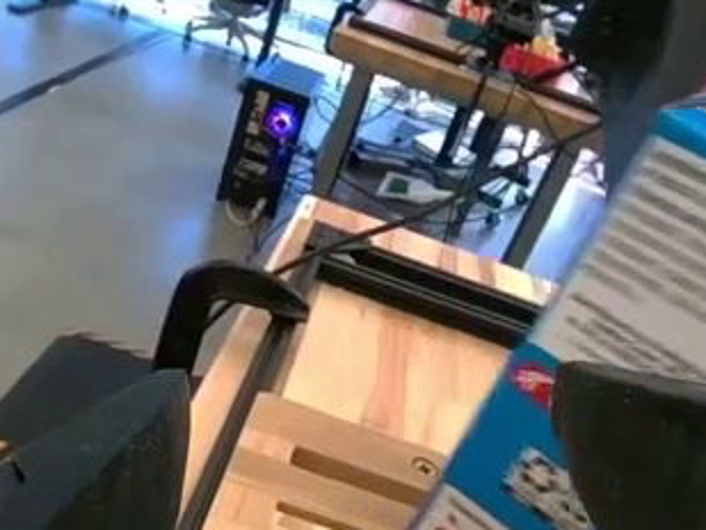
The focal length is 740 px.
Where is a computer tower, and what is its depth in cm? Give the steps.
Pixel: (282, 85)
Edges: (239, 207), (290, 62)
Span in pixels = √((290 − 239)² + (207 − 62)²) = 154 px
Physical span ≈ 55.4 cm
Depth = focal length × physical span / span in pixels = 740 × 55.4 / 154 = 266.2 cm
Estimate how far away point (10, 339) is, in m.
1.773
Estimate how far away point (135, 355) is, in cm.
186.2
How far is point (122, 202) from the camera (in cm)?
250.0
